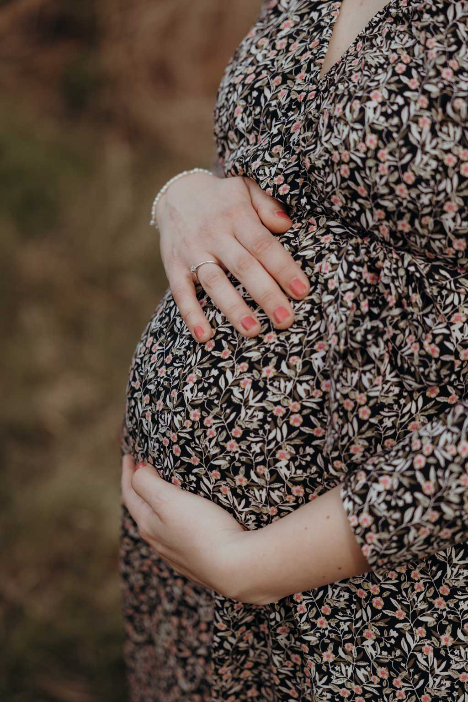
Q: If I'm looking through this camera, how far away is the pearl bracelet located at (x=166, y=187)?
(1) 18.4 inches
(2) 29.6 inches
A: (2) 29.6 inches
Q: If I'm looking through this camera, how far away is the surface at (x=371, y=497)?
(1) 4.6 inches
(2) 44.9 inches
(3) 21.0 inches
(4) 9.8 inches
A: (3) 21.0 inches
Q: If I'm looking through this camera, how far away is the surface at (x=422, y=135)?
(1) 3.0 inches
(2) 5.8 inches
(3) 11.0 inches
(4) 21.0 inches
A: (4) 21.0 inches
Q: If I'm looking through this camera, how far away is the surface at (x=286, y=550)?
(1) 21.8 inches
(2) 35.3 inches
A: (1) 21.8 inches
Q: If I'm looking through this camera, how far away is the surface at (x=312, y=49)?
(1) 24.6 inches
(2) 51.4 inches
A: (1) 24.6 inches
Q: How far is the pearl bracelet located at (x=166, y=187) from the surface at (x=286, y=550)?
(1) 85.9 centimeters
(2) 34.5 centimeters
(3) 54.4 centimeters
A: (2) 34.5 centimeters
